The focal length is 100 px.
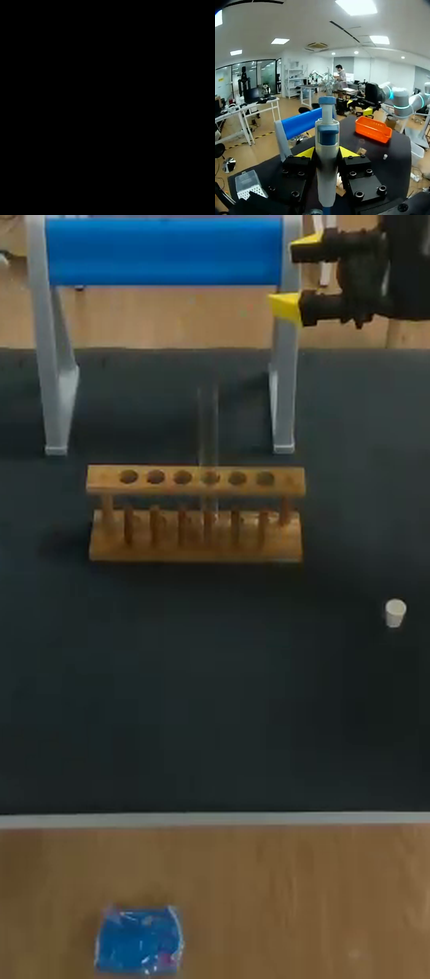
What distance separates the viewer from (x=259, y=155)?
3.954 ft

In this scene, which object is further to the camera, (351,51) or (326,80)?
(351,51)

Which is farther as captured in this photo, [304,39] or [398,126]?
[304,39]

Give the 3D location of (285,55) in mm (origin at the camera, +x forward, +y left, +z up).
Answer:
(4062, 1888, 2642)

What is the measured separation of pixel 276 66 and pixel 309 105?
379.1 centimetres

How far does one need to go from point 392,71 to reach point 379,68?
76.2 centimetres

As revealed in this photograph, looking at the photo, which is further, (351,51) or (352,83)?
(352,83)

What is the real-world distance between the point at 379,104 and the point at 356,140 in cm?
34.5

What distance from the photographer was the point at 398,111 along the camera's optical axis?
0.397 m

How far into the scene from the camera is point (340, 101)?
9.723 feet

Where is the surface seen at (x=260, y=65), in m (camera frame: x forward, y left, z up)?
(4.215, 3.568, 2.467)

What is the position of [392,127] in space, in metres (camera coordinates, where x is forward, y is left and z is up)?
(1.947, -1.804, -0.498)

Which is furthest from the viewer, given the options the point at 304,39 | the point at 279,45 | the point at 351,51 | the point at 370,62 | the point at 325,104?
the point at 370,62

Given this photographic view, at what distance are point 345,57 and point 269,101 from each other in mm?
5588

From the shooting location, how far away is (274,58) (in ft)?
15.386

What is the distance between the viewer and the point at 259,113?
253.3cm

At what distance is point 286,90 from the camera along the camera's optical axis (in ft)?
15.254

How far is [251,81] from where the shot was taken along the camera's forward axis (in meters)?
4.094

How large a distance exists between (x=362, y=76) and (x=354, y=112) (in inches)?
122.59

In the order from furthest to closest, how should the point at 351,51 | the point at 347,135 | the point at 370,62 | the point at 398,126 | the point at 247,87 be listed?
1. the point at 370,62
2. the point at 351,51
3. the point at 247,87
4. the point at 398,126
5. the point at 347,135

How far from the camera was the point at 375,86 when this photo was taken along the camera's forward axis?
1.191 ft

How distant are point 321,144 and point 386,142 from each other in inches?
26.39

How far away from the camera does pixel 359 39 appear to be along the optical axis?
2.561 meters
